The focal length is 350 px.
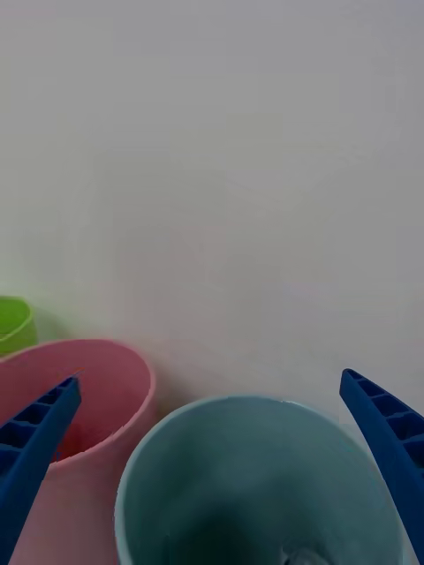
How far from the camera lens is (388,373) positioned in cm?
24.7

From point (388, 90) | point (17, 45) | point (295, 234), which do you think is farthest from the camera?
point (17, 45)

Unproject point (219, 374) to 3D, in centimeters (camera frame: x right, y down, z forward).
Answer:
(1.1, 8.6, 33.5)

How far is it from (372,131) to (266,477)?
276mm

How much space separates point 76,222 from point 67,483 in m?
0.254

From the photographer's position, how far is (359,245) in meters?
0.235

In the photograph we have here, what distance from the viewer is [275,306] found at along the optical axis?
10.95 inches

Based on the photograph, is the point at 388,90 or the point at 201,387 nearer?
the point at 388,90

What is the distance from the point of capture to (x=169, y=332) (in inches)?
13.87

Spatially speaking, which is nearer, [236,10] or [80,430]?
[236,10]

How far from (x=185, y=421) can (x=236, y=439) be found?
5.0 cm

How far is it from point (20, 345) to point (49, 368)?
6.0 centimetres

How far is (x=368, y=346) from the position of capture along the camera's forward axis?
24.9cm

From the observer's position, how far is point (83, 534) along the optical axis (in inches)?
10.30

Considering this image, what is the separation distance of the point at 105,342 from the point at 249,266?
179 millimetres

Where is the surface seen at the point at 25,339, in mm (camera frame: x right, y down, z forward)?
(-214, 63, 403)

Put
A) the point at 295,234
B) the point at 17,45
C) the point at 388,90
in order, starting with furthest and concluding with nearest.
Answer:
the point at 17,45
the point at 295,234
the point at 388,90

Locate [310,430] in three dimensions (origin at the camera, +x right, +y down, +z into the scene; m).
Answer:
(0.078, 0.112, 0.265)

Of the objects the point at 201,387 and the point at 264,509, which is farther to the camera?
the point at 201,387

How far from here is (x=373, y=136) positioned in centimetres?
21.5

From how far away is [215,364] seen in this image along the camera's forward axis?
1.093 ft

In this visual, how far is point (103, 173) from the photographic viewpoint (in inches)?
13.26

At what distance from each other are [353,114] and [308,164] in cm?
4.0
